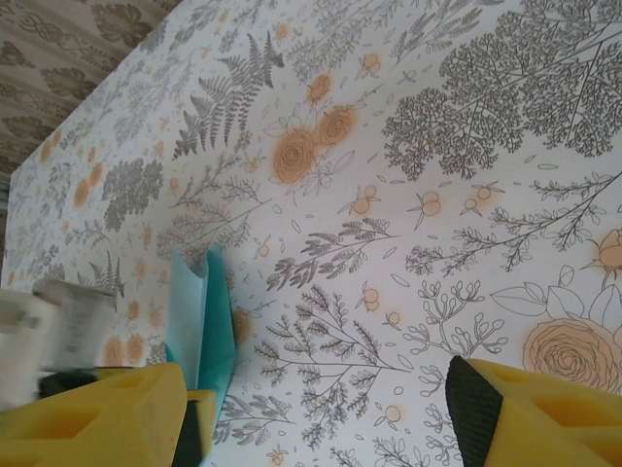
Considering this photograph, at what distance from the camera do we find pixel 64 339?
7.27 inches

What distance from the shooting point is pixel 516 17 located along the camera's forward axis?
0.22 m

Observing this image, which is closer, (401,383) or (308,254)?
(401,383)

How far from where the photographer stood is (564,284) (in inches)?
7.22

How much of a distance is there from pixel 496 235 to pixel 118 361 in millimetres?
380

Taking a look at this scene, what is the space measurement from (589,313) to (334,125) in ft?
0.64

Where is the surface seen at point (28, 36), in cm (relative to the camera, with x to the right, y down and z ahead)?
(-35.8, -24.6, 47.1)

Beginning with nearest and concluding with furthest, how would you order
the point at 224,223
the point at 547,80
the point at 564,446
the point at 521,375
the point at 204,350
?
1. the point at 564,446
2. the point at 521,375
3. the point at 547,80
4. the point at 204,350
5. the point at 224,223

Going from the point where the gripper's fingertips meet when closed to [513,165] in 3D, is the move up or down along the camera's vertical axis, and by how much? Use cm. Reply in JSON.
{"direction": "up", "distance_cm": 7.2}

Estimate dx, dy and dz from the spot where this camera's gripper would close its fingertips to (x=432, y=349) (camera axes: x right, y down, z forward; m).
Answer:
(0.066, 0.030, 0.121)

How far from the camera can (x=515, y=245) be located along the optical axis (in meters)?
0.20

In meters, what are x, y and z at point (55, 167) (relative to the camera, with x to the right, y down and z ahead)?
(-0.400, -0.101, 0.582)

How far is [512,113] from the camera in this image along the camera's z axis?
0.692ft

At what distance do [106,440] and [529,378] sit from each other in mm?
79

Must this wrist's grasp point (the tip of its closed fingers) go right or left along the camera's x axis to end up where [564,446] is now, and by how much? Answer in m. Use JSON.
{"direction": "right", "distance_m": 0.036}

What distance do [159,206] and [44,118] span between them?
1.236 ft

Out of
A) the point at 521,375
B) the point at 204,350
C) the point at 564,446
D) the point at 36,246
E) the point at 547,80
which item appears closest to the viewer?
the point at 564,446

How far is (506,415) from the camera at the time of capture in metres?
0.07

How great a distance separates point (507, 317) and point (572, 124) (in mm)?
105

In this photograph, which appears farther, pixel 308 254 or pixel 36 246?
pixel 36 246

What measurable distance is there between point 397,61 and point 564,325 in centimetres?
19.2

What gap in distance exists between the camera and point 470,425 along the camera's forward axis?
82mm

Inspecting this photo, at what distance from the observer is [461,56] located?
234 millimetres

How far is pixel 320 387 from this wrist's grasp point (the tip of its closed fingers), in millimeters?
171

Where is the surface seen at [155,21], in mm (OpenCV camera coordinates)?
(-202, -269, 479)

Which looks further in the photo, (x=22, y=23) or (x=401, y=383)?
(x=22, y=23)

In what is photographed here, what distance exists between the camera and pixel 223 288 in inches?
12.31
